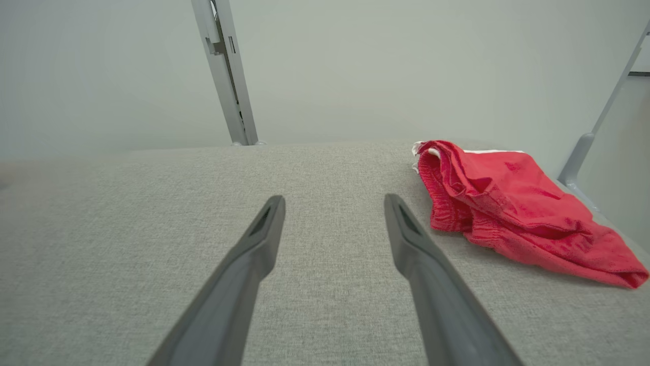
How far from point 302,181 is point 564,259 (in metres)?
0.24

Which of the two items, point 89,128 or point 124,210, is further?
point 89,128

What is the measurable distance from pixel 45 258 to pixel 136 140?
0.61 meters

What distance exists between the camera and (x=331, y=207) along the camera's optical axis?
0.843 ft

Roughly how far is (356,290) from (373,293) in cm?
1.2

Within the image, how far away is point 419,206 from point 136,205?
30.1 centimetres

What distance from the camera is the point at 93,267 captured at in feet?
0.66

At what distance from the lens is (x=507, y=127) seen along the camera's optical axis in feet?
2.24

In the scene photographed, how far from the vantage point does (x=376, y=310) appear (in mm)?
169

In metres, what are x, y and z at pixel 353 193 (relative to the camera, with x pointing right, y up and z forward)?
(0.033, -0.013, 0.276)

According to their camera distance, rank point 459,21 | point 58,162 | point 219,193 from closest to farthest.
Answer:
point 219,193
point 58,162
point 459,21

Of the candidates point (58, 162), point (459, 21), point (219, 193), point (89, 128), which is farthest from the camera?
point (89, 128)

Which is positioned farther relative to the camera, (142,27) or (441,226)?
(142,27)

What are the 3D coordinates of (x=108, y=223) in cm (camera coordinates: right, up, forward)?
(-21.6, -4.2, 24.5)

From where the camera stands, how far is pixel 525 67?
1.944 ft

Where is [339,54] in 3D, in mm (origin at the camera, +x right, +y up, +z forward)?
(37, 297, 581)

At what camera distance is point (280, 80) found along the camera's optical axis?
0.62m

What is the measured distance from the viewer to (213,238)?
0.737 feet

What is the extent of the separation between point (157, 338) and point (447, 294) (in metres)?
0.18

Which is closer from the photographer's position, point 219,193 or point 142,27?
point 219,193

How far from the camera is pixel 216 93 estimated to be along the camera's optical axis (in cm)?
63.8

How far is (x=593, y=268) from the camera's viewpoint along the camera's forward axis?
17.6 cm

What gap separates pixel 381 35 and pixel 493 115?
37.4 cm
